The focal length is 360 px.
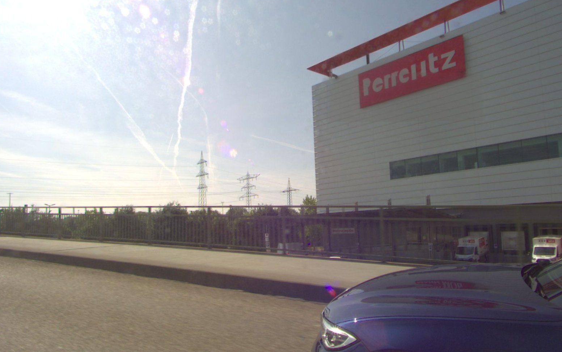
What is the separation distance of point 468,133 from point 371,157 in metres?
13.1

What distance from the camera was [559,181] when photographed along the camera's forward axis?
3694 cm

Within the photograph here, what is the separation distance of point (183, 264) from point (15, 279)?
3228 mm

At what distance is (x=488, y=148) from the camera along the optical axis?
41921mm

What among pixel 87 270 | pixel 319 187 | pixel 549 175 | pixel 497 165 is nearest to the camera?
pixel 87 270

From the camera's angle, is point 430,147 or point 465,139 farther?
point 430,147

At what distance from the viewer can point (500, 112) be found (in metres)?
41.3

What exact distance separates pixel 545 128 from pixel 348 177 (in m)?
24.7

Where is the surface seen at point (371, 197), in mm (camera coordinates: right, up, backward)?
(13193, -3014, -51770)

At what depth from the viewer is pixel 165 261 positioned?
7.44m

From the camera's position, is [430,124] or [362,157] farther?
[362,157]

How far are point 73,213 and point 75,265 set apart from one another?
20.2 feet

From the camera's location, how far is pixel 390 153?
50278mm

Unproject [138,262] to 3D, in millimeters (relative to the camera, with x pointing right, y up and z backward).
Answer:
(-2979, -1737, -7307)

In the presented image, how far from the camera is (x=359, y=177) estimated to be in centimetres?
5340

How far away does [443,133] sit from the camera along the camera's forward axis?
149ft

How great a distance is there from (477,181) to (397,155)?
34.8ft

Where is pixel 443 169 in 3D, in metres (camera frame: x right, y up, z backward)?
(20.64, 0.74, -45.54)

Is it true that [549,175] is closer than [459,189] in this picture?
Yes

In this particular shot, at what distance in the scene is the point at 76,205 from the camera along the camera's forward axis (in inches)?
523

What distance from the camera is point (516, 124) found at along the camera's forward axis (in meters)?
40.1

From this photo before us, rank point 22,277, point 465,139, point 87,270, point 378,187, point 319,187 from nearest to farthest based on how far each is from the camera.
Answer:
point 22,277 → point 87,270 → point 465,139 → point 378,187 → point 319,187

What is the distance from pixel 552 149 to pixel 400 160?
1662cm
